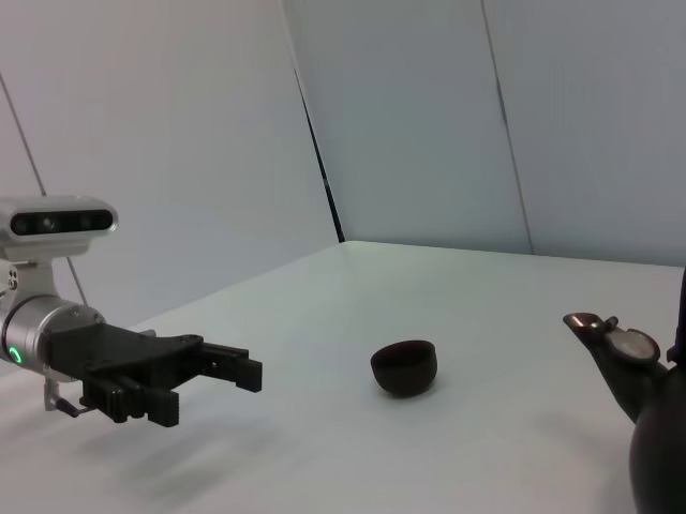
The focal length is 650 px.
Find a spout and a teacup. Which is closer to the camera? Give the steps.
Spout: at (611, 344), depth ≈ 31.4 cm
Teacup: at (403, 367), depth ≈ 49.5 cm
Compare the depths: 31.4 < 49.5
Answer: spout
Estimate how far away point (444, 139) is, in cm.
81.2
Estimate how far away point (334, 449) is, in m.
0.45
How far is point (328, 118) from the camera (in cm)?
98.6
